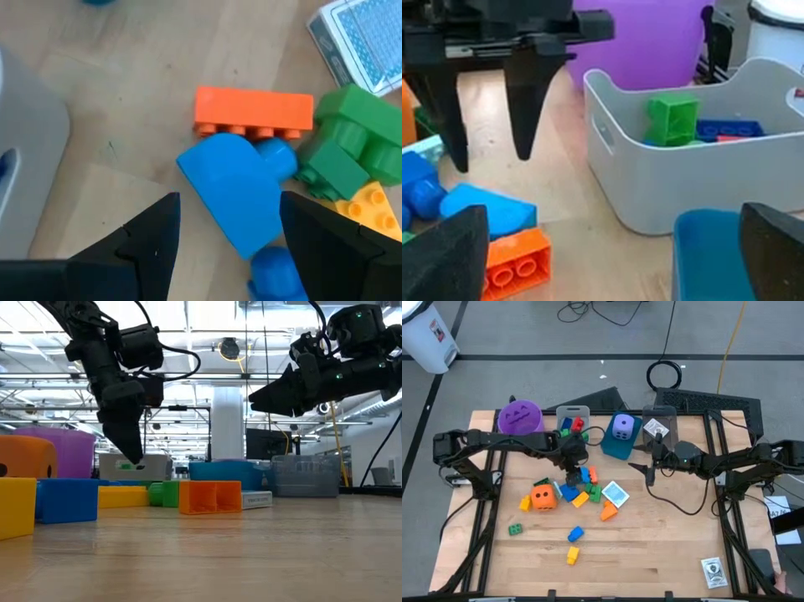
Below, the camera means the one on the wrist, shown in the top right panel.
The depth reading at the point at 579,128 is 47.9 cm.
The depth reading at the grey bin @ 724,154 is 31.1 cm.
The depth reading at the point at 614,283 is 30.9 cm.
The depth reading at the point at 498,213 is 31.0 cm.
